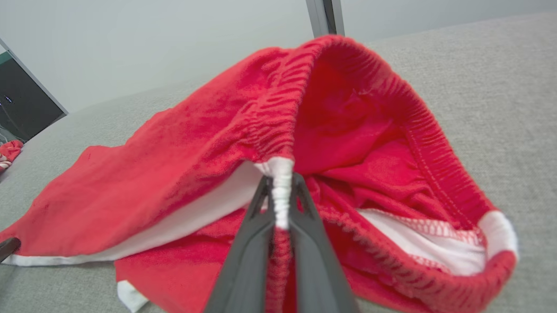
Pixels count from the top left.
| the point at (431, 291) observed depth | 92 mm |
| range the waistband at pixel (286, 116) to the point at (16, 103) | 2166 mm |
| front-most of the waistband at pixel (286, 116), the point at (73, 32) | the waistband at pixel (286, 116) |
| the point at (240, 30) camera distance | 638 mm |
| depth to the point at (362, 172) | 138 mm |
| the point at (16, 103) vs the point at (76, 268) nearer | the point at (76, 268) |
